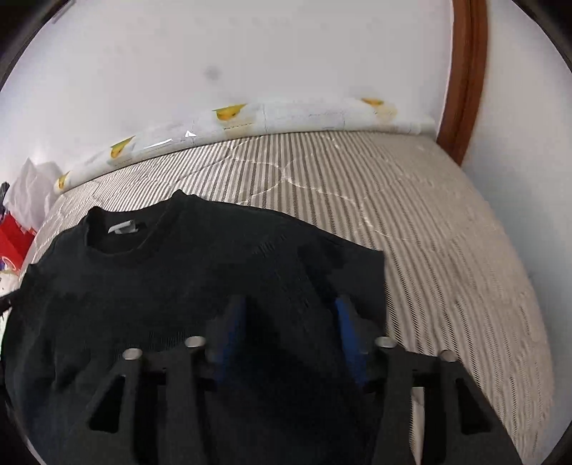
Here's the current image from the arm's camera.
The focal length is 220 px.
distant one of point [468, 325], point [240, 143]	point [240, 143]
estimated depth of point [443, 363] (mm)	59
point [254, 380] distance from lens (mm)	107
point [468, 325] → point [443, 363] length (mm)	125
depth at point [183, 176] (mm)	281
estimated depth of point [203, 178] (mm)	274
